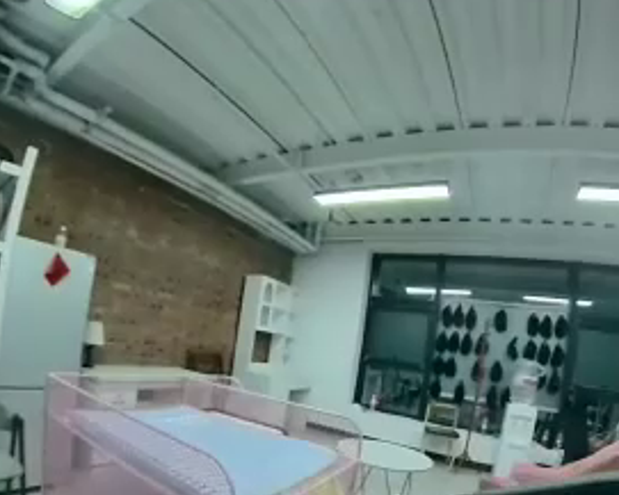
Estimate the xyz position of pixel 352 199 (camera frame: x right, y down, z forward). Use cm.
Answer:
(40.0, -44.8, 328.2)

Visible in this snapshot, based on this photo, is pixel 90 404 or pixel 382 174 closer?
pixel 90 404

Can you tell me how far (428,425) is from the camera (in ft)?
11.80

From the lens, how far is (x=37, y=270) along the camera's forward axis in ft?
5.37

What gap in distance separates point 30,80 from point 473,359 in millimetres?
5035

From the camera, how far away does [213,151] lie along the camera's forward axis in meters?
3.48

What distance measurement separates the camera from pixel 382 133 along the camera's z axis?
291.6 centimetres

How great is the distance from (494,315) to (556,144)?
2.41 m

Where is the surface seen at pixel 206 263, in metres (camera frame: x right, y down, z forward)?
(-1.115, 0.151, 3.684)

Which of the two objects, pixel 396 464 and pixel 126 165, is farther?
pixel 126 165

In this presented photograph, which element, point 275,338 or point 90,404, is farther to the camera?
point 275,338

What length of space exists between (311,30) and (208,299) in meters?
2.74

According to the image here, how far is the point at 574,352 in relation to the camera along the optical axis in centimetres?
347.3

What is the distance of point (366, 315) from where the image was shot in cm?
468.7

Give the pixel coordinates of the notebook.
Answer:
(240, 450)

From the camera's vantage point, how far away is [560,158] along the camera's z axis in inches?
105.88

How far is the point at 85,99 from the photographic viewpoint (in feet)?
8.50

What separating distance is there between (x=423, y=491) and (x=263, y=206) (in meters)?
3.77
